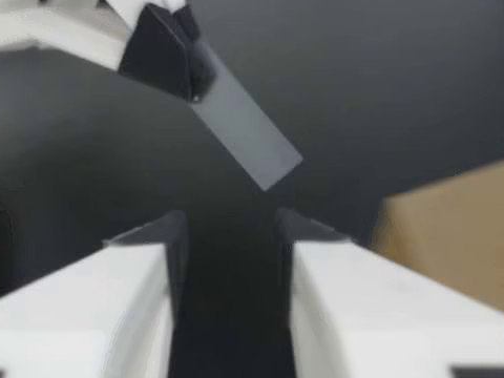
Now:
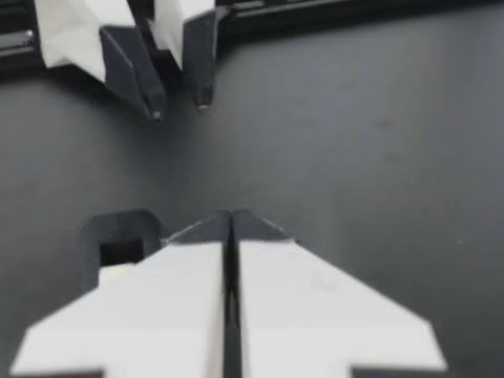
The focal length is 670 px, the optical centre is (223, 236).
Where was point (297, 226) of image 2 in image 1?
[100, 126]
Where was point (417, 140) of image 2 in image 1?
[228, 2]
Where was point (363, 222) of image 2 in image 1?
[170, 113]
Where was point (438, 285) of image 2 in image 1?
[245, 178]
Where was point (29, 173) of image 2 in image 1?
out of view
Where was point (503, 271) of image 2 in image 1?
[312, 154]
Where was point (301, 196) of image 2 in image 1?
[104, 89]
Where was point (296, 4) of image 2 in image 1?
out of view
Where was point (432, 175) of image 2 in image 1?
[243, 46]
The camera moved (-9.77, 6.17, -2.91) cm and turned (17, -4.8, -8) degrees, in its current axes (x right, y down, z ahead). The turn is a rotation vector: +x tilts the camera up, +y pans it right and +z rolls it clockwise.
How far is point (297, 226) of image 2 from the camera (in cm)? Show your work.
Match in image 1: (100, 126)
Lens distortion: small
Corrected for the turn = (100, 126) rotated by (-17, 4.8, 8) degrees = (161, 314)
Disparity in x = 161 - 297 = -136 px
Pixels from centre = 161 - 223 = -62 px
Depth = (focal length * move right - pixels from centre * move ahead) / disparity = (670 * (-9.77) - (-62) * (-2.91)) / (-136) = (-6545.9 - 180.42) / (-136) = -6726.32 / (-136) = 49.5 cm
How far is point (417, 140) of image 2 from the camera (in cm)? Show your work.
Match in image 1: (228, 2)
Lens distortion: small
Corrected for the turn = (228, 2) rotated by (-17, 4.8, 8) degrees = (300, 215)
Disparity in x = 300 - 417 = -117 px
Pixels from centre = 300 - 223 = 77 px
Depth = (focal length * move right - pixels from centre * move ahead) / disparity = (670 * (-9.77) - 77 * (-2.91)) / (-117) = (-6545.9 - (-224.07)) / (-117) = -6321.83 / (-117) = 54.0 cm
